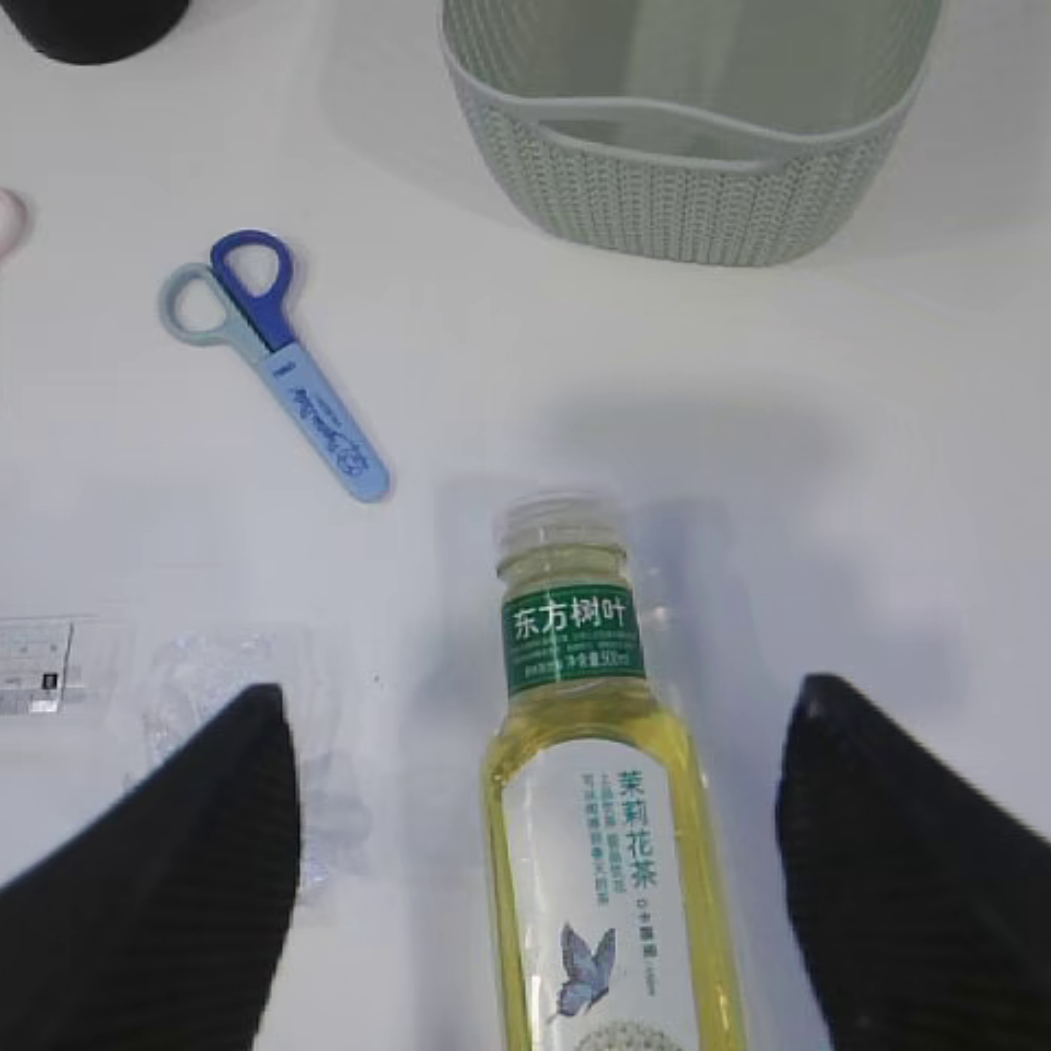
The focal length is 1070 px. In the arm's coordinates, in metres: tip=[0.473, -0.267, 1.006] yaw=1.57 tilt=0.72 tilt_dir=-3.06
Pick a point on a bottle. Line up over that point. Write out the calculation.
Bottle: pixel (614, 946)
Going straight down, the gripper lands at: (570, 762)
Error right in the image ≈ 0.009 m
Error up in the image ≈ -0.043 m
Image right, in the arm's axes = (cos(yaw), sin(yaw)) = (cos(1.57), sin(1.57)) = (0.001, 1.000)
Image up, in the arm's axes = (-sin(yaw), cos(yaw)) = (-1.000, 0.001)
Move = error right · image right + error up · image up = 0.009 · (0.001, 1.000) + (-0.043) · (-1.000, 0.001) = (0.043, 0.009) m
Target = tip + move = (0.473, -0.267) + (0.043, 0.009) = (0.516, -0.258) m
Length of the move = √(0.043² + 0.009²) = 0.044 m
Lined up before moving (within 0.02 m)? 0.044 ≥ 0.02, so no
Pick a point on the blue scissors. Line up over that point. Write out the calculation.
Blue scissors: pixel (259, 329)
Going straight down, the gripper lands at: (570, 762)
Error right in the image ≈ -0.113 m
Error up in the image ≈ 0.159 m
Image right, in the arm's axes = (cos(yaw), sin(yaw)) = (cos(1.57), sin(1.57)) = (0.001, 1.000)
Image up, in the arm's axes = (-sin(yaw), cos(yaw)) = (-1.000, 0.001)
Move = error right · image right + error up · image up = -0.113 · (0.001, 1.000) + 0.159 · (-1.000, 0.001) = (-0.159, -0.113) m
Target = tip + move = (0.473, -0.267) + (-0.159, -0.113) = (0.314, -0.380) m
Length of the move = √((-0.159)² + (-0.113)²) = 0.195 m
Lined up before moving (within 0.02 m)? 0.195 ≥ 0.02, so no
